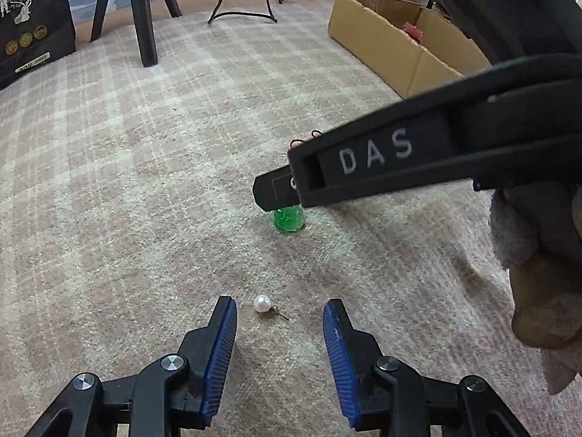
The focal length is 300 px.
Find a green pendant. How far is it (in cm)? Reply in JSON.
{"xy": [290, 218], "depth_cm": 16.7}
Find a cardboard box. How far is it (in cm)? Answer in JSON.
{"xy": [366, 23], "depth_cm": 24.3}
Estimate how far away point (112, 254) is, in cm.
14.2
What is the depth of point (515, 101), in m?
0.038
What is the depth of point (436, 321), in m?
0.148
